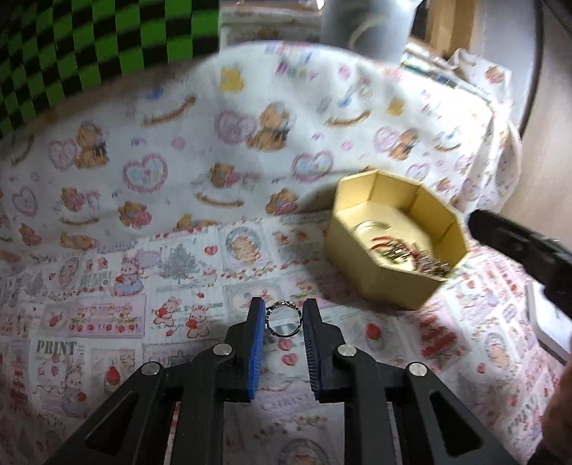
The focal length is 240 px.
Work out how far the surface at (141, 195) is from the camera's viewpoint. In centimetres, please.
15.8 cm
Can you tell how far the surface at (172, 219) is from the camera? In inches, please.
7.3 in
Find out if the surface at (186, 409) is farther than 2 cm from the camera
Yes
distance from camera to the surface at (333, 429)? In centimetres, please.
9.5 cm
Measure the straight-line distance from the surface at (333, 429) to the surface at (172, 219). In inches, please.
7.6 in
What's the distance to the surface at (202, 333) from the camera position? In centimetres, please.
13.3 cm
